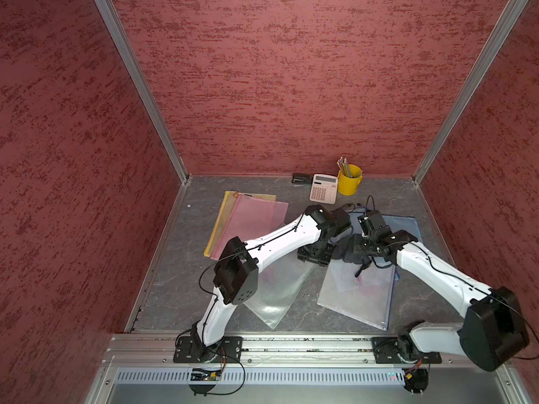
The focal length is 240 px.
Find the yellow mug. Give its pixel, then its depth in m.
(347, 185), 1.123 m
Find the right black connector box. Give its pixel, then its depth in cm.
(419, 379), 72.5 cm
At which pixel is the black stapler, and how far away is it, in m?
(298, 179), 1.204 m
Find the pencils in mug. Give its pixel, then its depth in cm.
(343, 164), 105.6 cm
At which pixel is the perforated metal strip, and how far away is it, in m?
(164, 376), 0.715 m
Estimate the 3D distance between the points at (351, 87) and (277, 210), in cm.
58.0
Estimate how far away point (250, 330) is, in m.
0.794
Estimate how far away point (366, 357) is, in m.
0.744
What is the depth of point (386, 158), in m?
1.174
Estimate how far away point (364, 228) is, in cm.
69.1
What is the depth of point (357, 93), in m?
0.921
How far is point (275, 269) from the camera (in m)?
0.912
